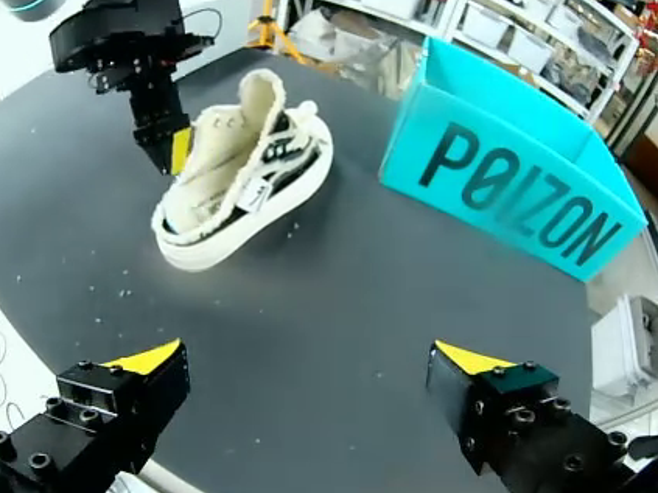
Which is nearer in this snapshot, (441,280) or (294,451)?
(294,451)

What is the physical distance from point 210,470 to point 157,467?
0.044m

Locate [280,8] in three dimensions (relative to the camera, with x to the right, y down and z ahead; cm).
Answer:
(-33.9, -177.8, 197.4)

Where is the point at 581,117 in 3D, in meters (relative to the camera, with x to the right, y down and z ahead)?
(1.778, -0.870, 1.661)

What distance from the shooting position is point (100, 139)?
0.377 m

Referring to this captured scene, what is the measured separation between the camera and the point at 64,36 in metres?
0.134

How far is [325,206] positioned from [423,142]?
142 mm

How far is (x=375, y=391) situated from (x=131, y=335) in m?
0.223

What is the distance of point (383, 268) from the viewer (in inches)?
13.90

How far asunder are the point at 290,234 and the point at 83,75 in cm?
59.2

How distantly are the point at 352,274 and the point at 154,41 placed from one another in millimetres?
286

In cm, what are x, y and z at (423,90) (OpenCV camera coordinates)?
(10.6, -16.9, 32.1)

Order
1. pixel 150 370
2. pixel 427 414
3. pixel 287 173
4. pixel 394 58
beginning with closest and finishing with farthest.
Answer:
pixel 150 370 < pixel 427 414 < pixel 287 173 < pixel 394 58

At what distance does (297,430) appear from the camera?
0.781 ft

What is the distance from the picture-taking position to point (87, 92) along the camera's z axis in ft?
1.442

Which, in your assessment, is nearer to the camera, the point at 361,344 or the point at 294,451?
the point at 294,451

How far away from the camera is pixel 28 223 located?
0.272m

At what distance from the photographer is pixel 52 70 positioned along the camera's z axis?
47.1 centimetres

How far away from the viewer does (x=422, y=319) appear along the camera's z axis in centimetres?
32.6

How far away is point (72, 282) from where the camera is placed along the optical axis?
25.4 centimetres

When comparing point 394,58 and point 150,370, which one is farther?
point 394,58

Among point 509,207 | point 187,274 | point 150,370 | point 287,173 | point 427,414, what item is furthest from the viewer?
point 509,207

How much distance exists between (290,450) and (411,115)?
0.359 meters
